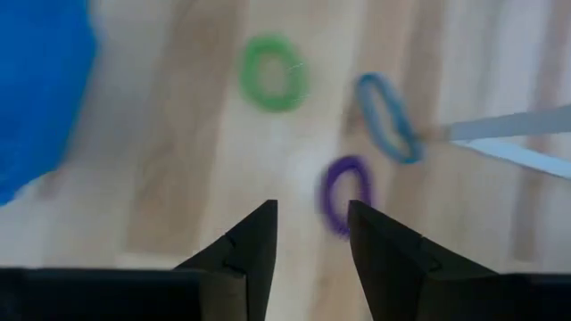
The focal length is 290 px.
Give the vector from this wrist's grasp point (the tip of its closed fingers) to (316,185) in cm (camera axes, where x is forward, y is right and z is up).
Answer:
(10.8, 1.2, 0.0)

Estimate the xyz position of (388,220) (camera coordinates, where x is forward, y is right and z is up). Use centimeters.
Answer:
(8.5, 3.0, -1.7)

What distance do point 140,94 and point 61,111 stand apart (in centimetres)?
4.7

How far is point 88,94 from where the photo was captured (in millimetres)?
185

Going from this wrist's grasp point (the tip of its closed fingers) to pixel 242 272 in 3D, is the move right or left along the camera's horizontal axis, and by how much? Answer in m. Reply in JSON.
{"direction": "left", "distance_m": 0.020}

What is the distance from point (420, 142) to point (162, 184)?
199 millimetres

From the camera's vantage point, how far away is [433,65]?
0.787 ft

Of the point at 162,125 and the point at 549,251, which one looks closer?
the point at 162,125

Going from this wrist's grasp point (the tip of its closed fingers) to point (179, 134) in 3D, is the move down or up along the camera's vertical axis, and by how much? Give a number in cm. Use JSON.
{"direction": "up", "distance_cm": 3.7}

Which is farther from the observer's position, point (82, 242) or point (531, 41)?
point (531, 41)

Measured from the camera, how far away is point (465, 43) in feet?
0.81

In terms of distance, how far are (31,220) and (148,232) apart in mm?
68

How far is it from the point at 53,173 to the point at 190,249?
3.86 inches

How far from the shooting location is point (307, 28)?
21.7 cm

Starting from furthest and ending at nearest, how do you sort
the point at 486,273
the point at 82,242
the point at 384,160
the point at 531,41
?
the point at 531,41
the point at 384,160
the point at 82,242
the point at 486,273

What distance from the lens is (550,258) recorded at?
264 millimetres

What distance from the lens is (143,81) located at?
7.58 inches

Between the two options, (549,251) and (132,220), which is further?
(549,251)

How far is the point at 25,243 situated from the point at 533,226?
393 millimetres

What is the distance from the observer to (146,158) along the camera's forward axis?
0.19m

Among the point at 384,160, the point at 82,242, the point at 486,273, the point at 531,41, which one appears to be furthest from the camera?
the point at 531,41

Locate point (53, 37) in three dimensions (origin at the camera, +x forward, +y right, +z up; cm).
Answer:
(18.0, -14.5, 7.8)

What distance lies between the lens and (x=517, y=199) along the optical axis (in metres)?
0.26

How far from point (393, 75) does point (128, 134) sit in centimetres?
20.0

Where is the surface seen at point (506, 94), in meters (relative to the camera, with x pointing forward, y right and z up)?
(0.255, 0.195, 0.060)

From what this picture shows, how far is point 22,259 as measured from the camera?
0.18 m

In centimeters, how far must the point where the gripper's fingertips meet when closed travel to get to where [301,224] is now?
10.9
